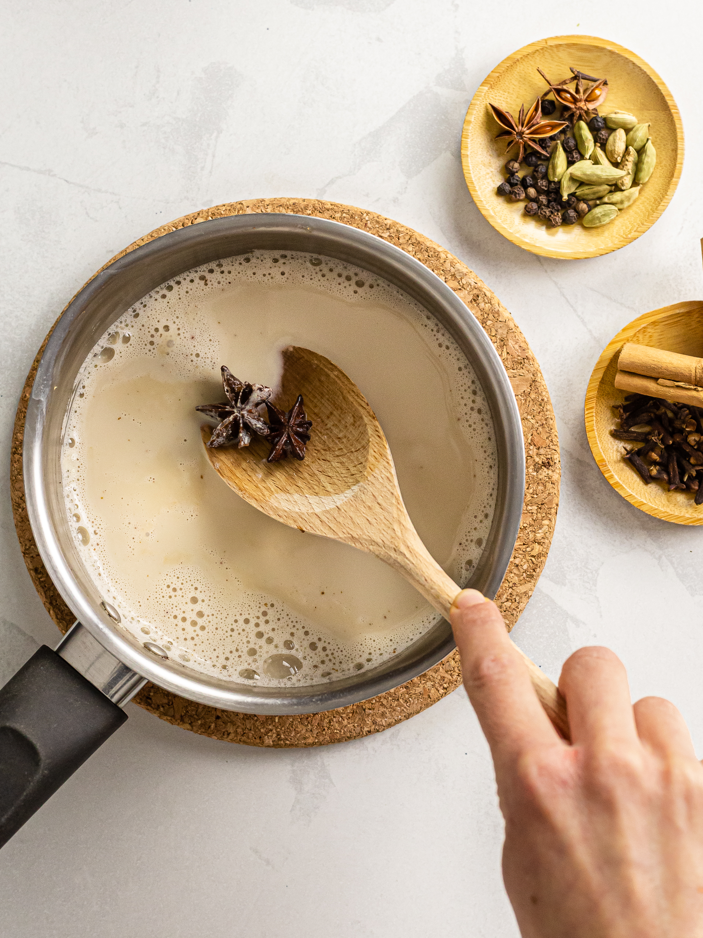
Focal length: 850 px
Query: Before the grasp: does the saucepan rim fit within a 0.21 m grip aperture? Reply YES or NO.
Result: YES
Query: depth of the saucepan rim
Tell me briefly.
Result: Looks like 0.286 m.
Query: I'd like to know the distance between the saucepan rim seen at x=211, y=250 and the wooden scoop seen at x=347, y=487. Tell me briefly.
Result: Somewhere around 0.092 m.
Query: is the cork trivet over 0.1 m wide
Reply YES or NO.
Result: YES
